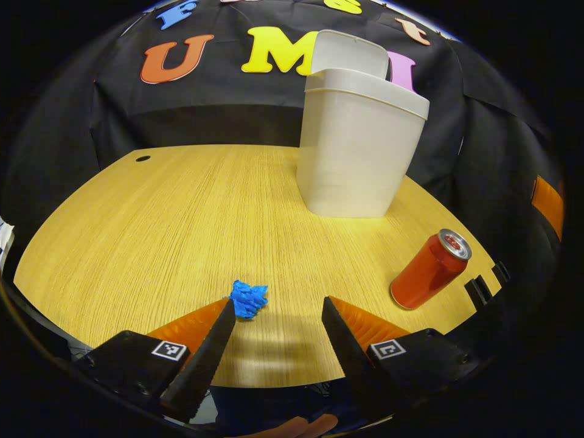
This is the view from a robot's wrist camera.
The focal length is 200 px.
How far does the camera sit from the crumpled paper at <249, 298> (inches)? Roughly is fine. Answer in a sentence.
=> The crumpled paper at <249, 298> is at a depth of 6in.
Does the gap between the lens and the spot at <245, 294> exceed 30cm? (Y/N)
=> N.
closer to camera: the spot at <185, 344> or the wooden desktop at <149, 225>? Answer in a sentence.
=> In the depth comparison of the spot at <185, 344> and the wooden desktop at <149, 225>, the closer one is the spot at <185, 344>.
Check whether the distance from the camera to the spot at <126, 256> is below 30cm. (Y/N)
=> Y.
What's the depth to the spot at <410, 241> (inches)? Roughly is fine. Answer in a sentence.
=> The distance from the camera to the spot at <410, 241> is 12in.
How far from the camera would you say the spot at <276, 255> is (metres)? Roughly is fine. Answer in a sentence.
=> From the lens, the spot at <276, 255> is about 0.24m away.
